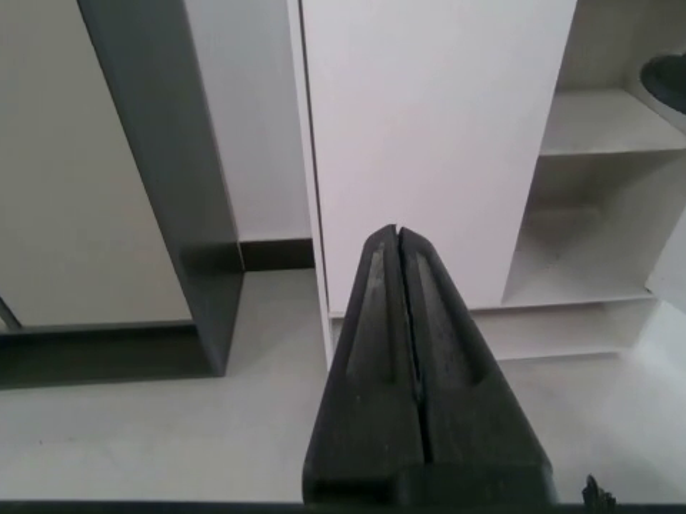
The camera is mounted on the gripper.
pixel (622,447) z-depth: 23.6 in
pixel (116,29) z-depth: 17.2 in
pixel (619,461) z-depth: 23.1 in
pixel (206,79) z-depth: 27.1 in
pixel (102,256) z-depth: 22.0 in
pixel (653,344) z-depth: 27.1 in
